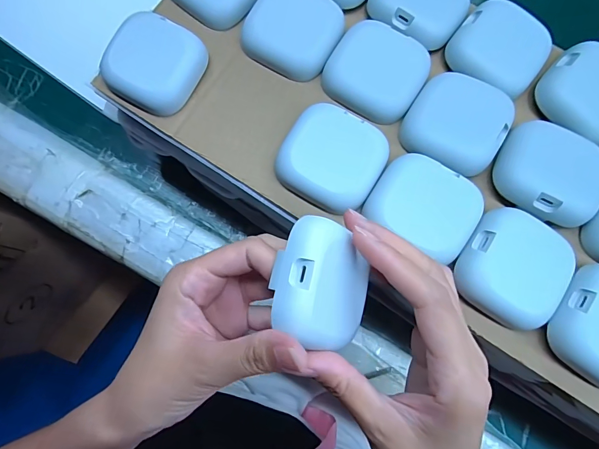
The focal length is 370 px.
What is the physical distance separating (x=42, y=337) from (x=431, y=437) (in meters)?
0.732

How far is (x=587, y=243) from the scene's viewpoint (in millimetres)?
250

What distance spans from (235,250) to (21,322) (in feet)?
1.934

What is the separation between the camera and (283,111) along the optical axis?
0.264 metres

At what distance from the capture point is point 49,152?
36.8 centimetres

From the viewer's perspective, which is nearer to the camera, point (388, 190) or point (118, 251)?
point (388, 190)

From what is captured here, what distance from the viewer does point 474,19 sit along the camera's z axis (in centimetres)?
27.1

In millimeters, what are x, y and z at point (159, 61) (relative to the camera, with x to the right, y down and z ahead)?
(-96, -112, 249)

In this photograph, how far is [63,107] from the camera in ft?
1.276

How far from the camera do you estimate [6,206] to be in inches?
17.04

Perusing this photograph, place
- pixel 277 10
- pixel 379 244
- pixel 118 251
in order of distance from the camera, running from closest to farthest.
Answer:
pixel 379 244, pixel 277 10, pixel 118 251

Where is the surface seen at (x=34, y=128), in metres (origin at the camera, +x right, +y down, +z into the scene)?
(-0.279, -0.101, 0.376)

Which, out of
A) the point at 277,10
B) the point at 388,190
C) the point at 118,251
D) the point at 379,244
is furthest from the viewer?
the point at 118,251

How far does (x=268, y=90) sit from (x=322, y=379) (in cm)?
19.8

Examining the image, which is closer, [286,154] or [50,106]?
[286,154]

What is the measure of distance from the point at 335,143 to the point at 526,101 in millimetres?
152

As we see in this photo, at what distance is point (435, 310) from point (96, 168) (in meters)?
0.353

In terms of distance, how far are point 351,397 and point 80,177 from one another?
1.099 ft

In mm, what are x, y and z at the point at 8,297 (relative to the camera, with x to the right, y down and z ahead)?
(-426, 107, 520)

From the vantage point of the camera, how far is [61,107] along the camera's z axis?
0.389 m

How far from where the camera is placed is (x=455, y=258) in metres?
0.239

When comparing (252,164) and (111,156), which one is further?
(111,156)

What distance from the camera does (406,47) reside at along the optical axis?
26.1cm
